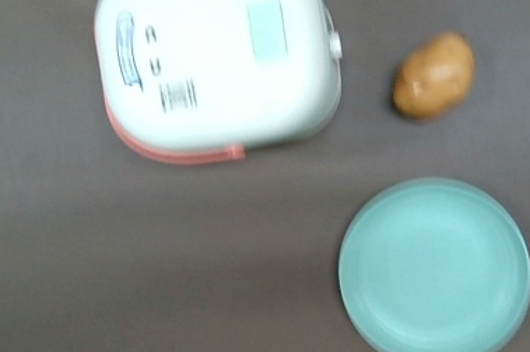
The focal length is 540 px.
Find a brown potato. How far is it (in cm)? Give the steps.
Position in the image: (435, 77)
Edge pixels: (394, 104), (472, 52)
Size in the image = √((472 - 394)² + (104 - 52)²) = 94 px
Physical size ≈ 9.0 cm
Distance = focal length × physical size / size in the image = 540 × 9.0 / 94 = 51.7 cm
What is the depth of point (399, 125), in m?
0.581
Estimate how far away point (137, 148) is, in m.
0.465
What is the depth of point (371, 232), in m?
0.579
